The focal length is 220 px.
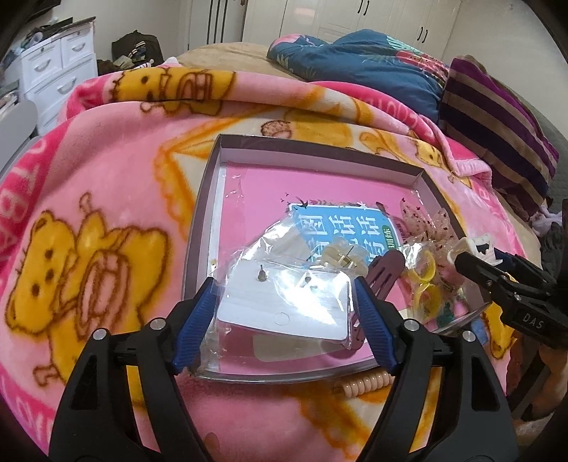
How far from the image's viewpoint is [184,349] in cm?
6.6

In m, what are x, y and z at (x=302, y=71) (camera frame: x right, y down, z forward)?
(0.059, -0.480, 0.555)

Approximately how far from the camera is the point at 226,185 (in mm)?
224

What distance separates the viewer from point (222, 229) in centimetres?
19.2

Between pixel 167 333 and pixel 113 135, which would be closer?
pixel 167 333

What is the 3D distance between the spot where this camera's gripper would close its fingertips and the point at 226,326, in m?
0.06

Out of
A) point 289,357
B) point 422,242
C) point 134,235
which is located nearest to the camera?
point 289,357

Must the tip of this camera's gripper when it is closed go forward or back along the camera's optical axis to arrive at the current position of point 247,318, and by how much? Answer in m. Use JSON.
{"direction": "back", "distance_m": 0.031}

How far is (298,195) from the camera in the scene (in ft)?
0.78

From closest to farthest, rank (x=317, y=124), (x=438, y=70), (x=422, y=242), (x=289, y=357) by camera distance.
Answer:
(x=289, y=357) → (x=422, y=242) → (x=317, y=124) → (x=438, y=70)

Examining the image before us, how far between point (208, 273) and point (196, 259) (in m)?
0.03

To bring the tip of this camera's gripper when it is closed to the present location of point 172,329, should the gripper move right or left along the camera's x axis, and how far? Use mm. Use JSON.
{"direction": "left", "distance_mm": 43}

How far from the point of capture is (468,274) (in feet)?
0.42

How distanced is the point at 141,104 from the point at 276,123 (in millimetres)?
223

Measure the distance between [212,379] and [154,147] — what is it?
27.4cm

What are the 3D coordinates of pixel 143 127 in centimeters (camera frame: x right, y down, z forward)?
(-20.6, -14.5, 24.8)

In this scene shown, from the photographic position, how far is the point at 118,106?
0.21 meters

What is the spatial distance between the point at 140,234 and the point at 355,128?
38.4cm

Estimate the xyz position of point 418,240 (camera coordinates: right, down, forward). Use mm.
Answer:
(142, 14, 200)

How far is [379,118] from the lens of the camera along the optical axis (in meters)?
0.38

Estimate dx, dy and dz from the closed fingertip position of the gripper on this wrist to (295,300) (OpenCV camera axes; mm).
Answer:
(6, 3, -24)

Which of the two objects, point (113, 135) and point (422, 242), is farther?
point (113, 135)

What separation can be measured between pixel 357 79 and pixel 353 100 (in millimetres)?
174

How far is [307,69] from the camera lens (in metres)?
0.53

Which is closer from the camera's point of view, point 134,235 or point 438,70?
point 134,235

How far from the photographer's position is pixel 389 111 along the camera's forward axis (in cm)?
40.3

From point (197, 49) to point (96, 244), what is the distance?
1.15m
